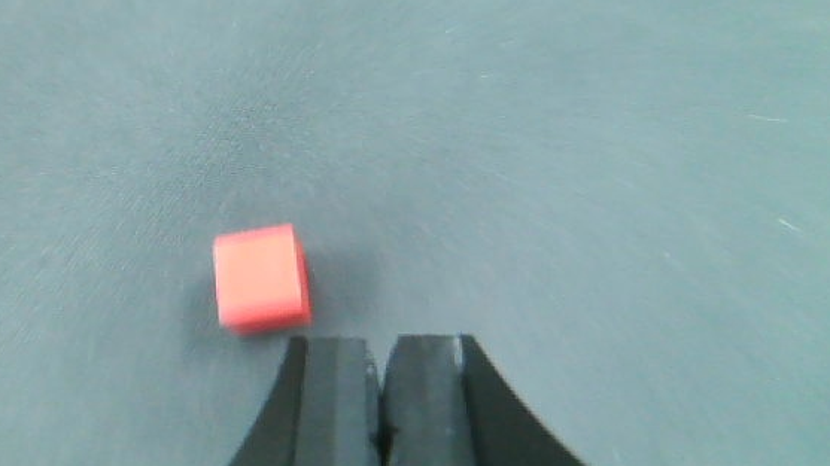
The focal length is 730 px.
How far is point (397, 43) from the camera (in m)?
0.41
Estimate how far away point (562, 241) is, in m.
0.36
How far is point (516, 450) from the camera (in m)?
0.09
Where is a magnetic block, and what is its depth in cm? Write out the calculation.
Location: (260, 264)
Opposite edges: (216, 286), (306, 273)
Span in the image = √((306 - 216)² + (286 - 273)²) = 91 px
Physical span ≈ 3.9 cm
Distance = focal length · physical span / span in the image = 730 · 3.9 / 91 = 31.3 cm
